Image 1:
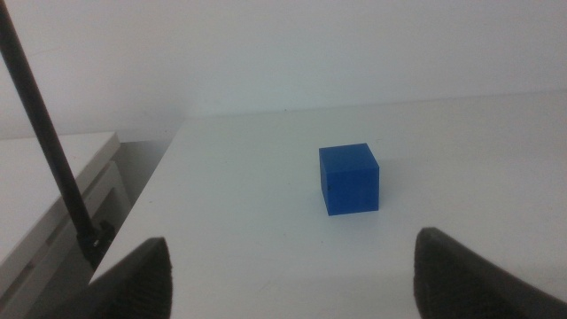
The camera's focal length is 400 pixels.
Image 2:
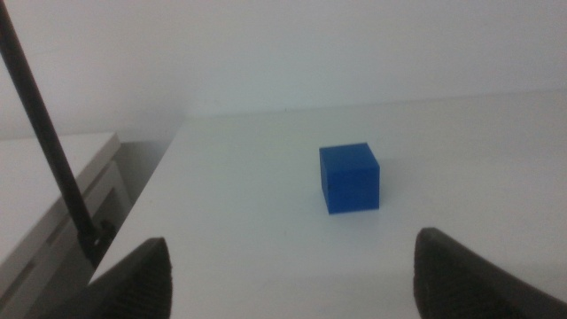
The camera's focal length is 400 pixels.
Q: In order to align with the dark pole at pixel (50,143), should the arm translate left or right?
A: left
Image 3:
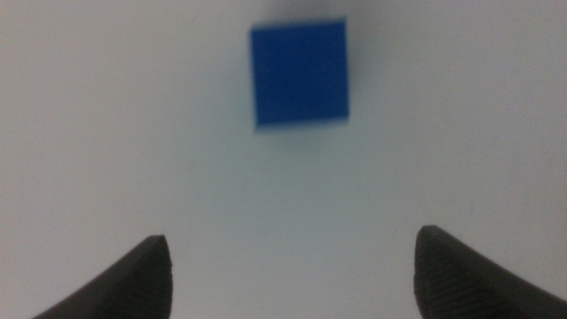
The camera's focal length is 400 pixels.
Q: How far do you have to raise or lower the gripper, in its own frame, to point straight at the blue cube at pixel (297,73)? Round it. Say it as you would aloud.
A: up by four centimetres
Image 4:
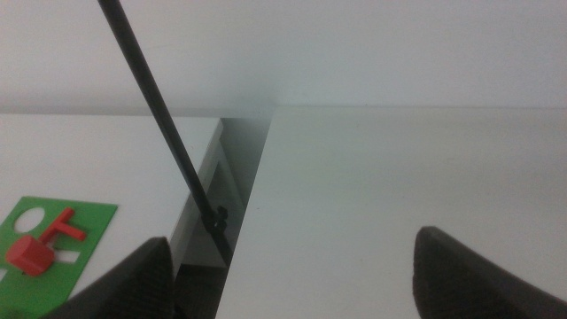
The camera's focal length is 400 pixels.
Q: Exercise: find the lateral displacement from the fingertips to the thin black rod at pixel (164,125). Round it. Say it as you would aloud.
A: left by fifteen centimetres
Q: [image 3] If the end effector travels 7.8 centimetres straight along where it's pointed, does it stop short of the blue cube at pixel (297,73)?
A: yes
